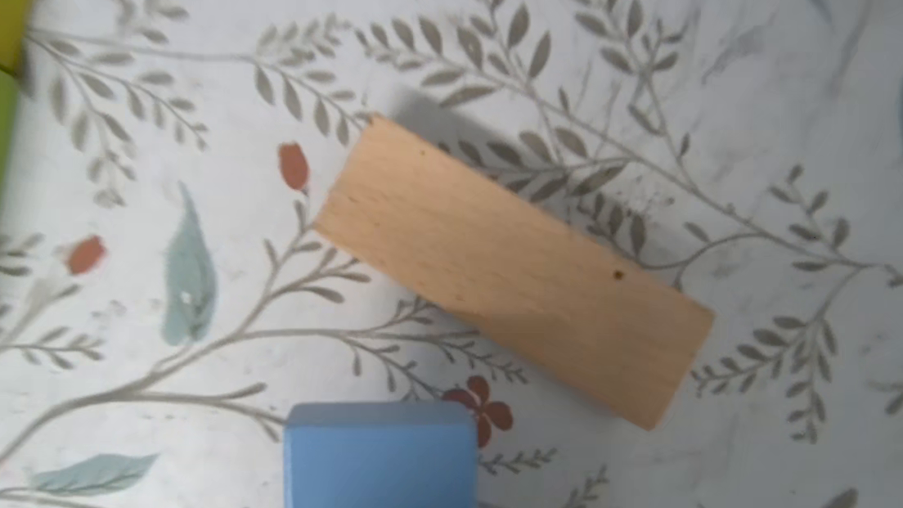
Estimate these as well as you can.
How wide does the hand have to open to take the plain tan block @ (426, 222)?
approximately 0.024 meters
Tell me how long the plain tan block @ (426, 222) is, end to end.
approximately 0.075 meters
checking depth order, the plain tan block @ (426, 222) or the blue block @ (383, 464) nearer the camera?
the blue block
